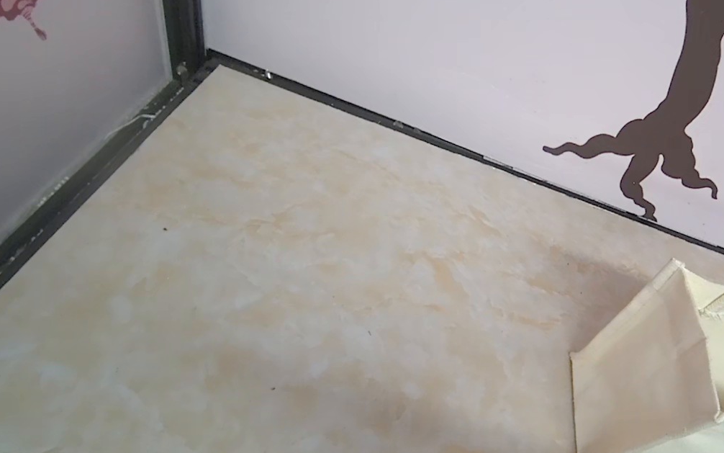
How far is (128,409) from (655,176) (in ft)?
2.061

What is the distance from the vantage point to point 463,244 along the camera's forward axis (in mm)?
508

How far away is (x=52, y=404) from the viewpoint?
35.6cm

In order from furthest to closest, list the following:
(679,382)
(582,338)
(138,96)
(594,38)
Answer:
(138,96)
(594,38)
(582,338)
(679,382)

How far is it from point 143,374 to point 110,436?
0.043 metres

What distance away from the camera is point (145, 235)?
1.494 feet

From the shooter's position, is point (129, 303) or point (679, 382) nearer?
point (679, 382)

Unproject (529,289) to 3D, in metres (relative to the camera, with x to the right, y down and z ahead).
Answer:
(0.177, 0.061, 0.480)

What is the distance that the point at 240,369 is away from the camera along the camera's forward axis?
15.19 inches

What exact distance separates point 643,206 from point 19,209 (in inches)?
27.65

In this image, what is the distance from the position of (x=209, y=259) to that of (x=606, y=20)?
46.7cm

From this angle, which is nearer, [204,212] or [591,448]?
[591,448]

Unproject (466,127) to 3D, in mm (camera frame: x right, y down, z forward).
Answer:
(141, -120, 629)

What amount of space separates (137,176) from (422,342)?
11.58 inches

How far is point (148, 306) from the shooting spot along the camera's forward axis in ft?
1.347

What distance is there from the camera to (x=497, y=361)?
418 mm

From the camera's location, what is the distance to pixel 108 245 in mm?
443

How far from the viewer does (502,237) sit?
1.721ft

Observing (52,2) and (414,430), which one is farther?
(52,2)

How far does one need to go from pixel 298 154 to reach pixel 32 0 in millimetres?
230

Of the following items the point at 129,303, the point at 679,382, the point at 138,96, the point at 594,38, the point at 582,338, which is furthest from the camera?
the point at 138,96

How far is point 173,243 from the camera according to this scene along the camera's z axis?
1.487 feet

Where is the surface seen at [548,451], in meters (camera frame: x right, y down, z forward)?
(0.156, 0.176, 0.369)
